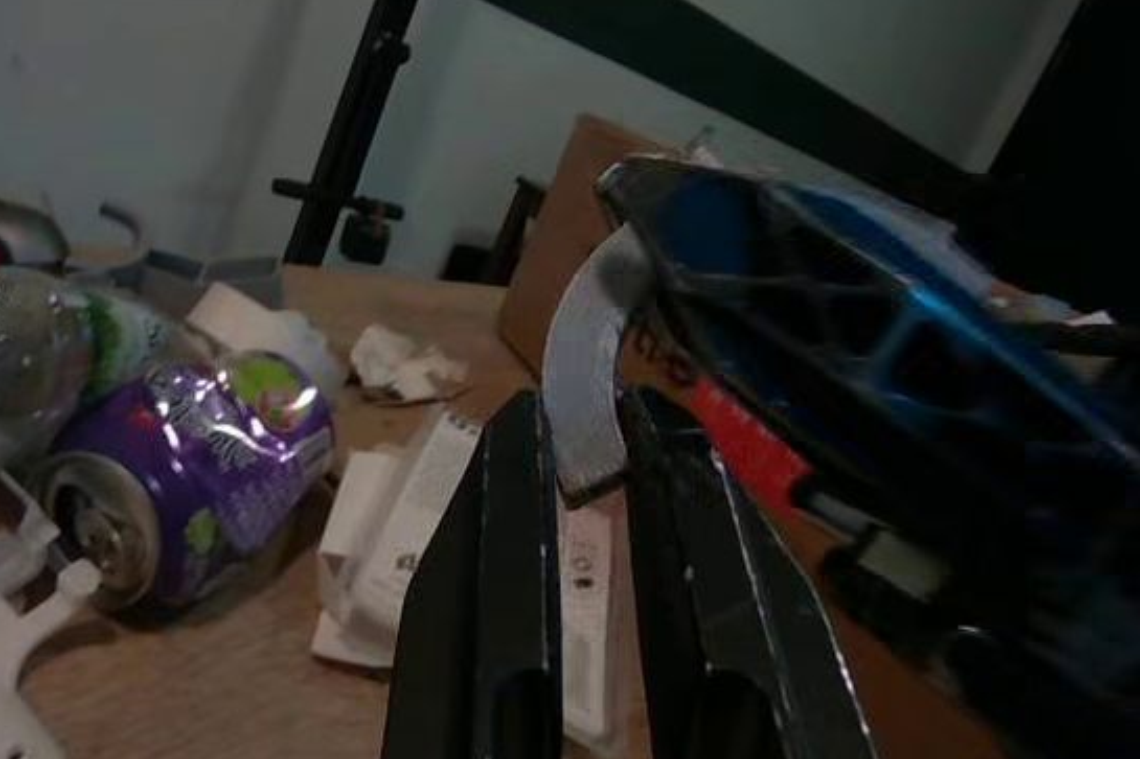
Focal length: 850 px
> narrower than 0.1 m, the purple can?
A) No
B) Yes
B
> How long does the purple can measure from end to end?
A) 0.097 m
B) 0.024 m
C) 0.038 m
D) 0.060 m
A
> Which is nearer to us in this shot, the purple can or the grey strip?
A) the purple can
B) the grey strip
B
